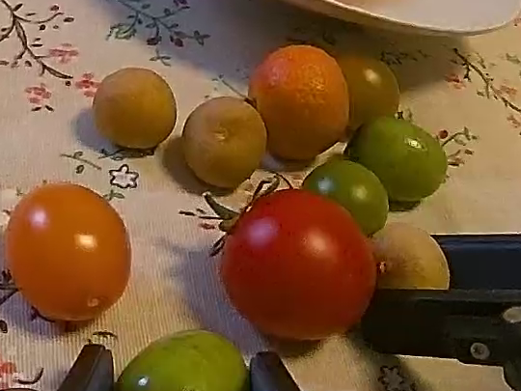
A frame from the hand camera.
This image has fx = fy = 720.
Of the tan fruit at (133, 104) and the red tomato at (299, 270), the one farther from the camera is the tan fruit.
The span of the red tomato at (299, 270) from edge to edge is 4 cm.
The camera is separated from the orange at (299, 96) by 22 cm.
From the orange at (299, 96) to the tan fruit at (133, 104) it is 5 cm.
